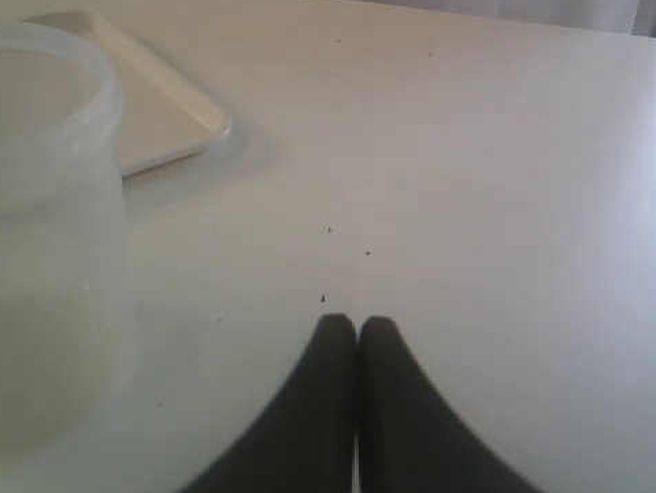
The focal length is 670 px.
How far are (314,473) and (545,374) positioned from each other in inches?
9.06

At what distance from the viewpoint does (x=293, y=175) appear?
0.380 meters

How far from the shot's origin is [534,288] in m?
0.323

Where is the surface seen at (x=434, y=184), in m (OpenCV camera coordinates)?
(0.061, -0.036, 0.384)

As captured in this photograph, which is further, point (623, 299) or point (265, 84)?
point (265, 84)

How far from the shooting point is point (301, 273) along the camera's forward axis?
31.9cm

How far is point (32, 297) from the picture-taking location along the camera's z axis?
0.654ft

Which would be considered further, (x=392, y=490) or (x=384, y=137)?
(x=384, y=137)

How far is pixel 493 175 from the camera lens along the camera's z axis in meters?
0.395

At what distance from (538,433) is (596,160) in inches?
8.63

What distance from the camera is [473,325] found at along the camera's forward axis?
0.989 feet

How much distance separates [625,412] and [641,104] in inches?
11.55

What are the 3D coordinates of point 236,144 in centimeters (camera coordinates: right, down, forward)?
(-5.5, -6.1, 40.1)

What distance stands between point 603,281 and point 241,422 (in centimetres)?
19.0

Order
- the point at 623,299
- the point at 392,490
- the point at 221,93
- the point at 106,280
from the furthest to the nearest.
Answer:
the point at 221,93 > the point at 623,299 > the point at 106,280 > the point at 392,490

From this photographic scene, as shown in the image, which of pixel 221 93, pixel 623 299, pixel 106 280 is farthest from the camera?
pixel 221 93

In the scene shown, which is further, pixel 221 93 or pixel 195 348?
pixel 221 93

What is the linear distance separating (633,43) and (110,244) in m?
0.521

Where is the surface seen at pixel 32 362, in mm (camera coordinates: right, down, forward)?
(-91, 35, 216)

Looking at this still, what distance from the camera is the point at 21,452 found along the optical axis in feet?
0.791

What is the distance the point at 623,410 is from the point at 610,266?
0.090 meters

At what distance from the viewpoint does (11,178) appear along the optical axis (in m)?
0.172

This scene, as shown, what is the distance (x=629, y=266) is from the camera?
0.341 m
